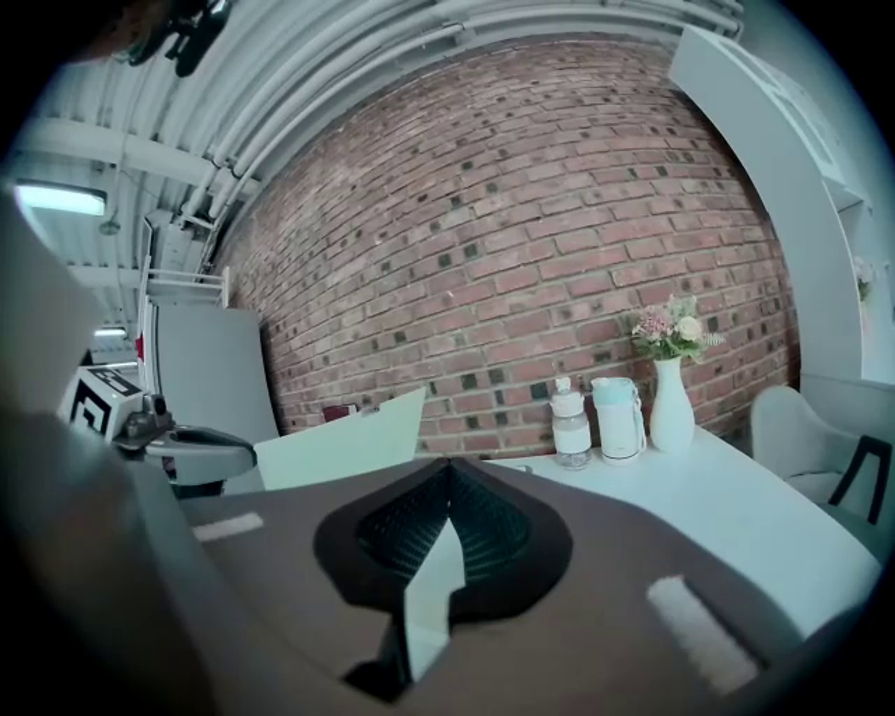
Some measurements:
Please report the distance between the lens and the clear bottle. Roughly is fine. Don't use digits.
Thirty-nine centimetres
